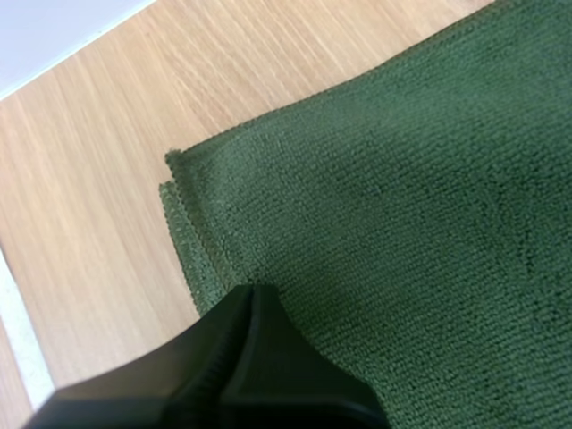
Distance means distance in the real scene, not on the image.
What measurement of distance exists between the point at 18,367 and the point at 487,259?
0.188 meters

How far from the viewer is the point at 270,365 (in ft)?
0.217

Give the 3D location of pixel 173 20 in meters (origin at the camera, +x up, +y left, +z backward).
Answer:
(0.083, 0.051, -0.149)

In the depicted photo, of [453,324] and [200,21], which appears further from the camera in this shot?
[200,21]

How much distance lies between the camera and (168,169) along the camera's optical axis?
14.2 cm

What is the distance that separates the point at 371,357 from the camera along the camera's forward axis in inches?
4.71

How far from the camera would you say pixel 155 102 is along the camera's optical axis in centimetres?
14.6

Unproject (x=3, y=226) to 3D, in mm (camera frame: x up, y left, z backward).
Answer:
(-6, 127, -151)

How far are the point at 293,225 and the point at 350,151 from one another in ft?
0.113

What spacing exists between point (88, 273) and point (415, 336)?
13.0 cm

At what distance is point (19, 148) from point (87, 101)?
3.8 cm

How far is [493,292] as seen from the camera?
0.381ft

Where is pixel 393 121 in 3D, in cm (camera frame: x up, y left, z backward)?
(3.3, -3.7, -12.7)

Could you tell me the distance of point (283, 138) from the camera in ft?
0.434

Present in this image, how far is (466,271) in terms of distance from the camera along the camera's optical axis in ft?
0.388

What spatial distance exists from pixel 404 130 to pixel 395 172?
0.016 metres

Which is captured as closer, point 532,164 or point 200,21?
point 532,164

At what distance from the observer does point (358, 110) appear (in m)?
0.131

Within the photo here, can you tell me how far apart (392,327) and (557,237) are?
0.205ft

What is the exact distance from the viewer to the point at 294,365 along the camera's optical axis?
0.217ft

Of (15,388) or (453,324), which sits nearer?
(453,324)
